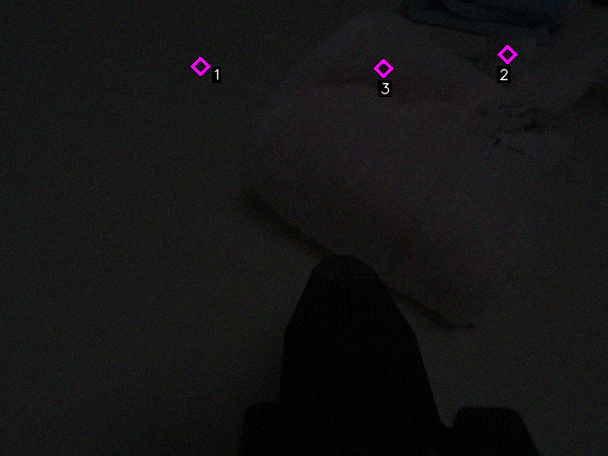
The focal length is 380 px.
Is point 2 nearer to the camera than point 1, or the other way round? point 2
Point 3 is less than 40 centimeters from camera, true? yes
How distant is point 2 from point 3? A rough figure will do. about 9 centimeters
